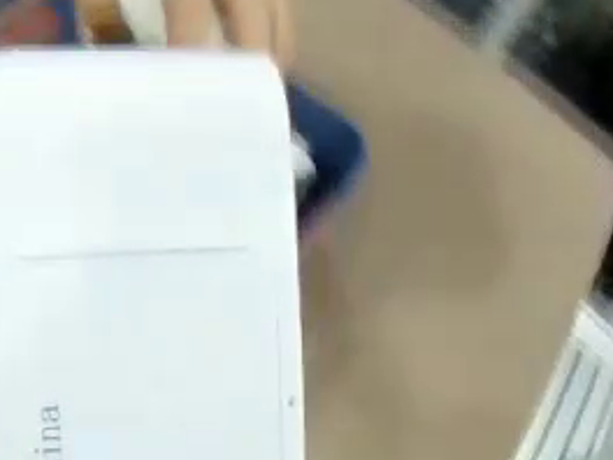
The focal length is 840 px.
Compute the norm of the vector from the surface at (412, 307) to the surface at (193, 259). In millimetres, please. 613 mm
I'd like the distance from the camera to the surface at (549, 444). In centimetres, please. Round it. 88 cm
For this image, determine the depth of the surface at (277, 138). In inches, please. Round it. 5 in
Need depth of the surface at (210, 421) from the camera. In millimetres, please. 109 mm
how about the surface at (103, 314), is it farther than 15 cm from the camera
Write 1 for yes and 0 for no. 0
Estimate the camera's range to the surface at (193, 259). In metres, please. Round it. 0.11 m
